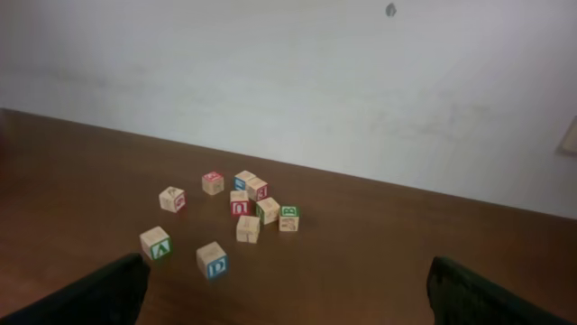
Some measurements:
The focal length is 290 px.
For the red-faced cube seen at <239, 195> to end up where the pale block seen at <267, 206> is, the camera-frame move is 5.0 cm to the right, 1.6 cm down and 2.0 cm back.
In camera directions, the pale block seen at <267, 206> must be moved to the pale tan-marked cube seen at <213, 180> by 10.5 cm to the left, 4.0 cm up and 5.9 cm forward.
